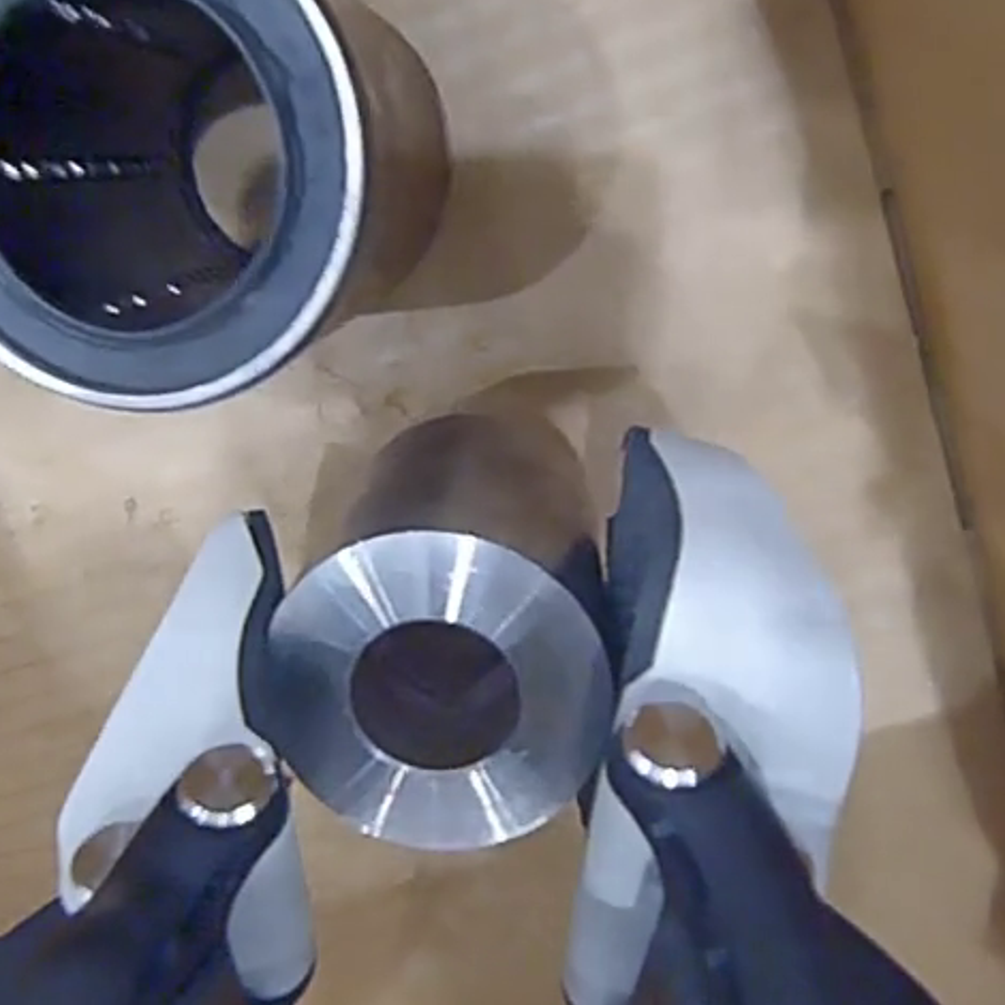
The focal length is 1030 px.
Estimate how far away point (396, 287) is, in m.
0.17
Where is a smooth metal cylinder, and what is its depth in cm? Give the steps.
Location: (437, 678)
Opposite edges: (267, 654), (598, 616)
Size in the image = sqrt((598 - 267)^2 + (654 - 616)^2) = 333 px
True size: about 3.3 cm
Depth = focal length * true size / size in the image = 1030 * 3.3 / 333 = 10.2 cm
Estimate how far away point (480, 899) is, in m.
0.20
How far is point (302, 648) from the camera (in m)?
0.10
